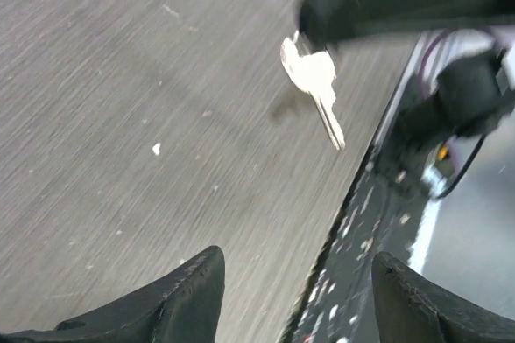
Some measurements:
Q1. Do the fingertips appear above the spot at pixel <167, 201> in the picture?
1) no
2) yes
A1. 1

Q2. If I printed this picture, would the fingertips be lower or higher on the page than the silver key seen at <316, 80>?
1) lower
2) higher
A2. 1

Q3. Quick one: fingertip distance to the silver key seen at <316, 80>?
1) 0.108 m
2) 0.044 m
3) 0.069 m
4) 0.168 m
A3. 3

